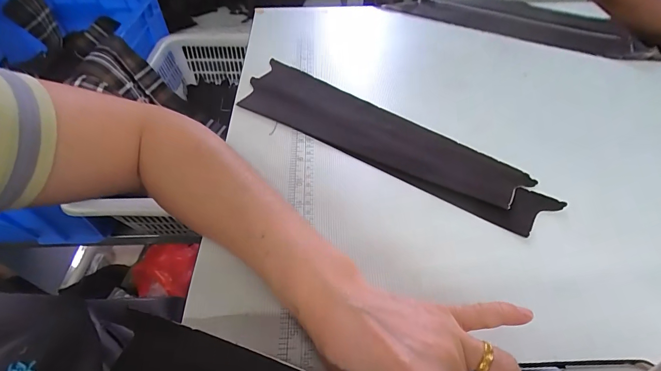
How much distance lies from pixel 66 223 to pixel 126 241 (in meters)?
0.088

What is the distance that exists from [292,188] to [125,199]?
0.816 ft

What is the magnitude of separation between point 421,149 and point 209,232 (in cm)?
20.4

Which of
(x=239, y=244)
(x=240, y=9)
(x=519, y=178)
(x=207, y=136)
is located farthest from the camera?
(x=240, y=9)

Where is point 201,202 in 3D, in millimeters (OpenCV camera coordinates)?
(-87, 12, 227)

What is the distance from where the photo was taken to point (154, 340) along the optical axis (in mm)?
227

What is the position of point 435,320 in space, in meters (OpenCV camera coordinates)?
(0.059, 0.075, 0.188)

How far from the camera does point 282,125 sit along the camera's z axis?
346mm

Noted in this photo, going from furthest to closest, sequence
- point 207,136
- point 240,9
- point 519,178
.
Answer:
1. point 240,9
2. point 519,178
3. point 207,136

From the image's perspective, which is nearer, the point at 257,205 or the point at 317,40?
the point at 257,205

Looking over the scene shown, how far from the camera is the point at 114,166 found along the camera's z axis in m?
0.246

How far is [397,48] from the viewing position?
2.531ft

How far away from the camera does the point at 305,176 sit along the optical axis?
310mm

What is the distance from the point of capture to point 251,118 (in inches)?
14.23

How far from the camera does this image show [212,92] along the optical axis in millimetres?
756

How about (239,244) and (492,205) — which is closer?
(239,244)

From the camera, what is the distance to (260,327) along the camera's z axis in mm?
224

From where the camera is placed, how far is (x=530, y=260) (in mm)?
257

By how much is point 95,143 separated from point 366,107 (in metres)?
0.251

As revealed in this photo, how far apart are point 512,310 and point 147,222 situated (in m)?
0.471

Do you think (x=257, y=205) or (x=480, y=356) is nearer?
(x=480, y=356)

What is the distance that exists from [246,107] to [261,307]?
221 mm

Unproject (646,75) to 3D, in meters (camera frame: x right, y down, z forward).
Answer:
(0.408, -0.143, 0.435)
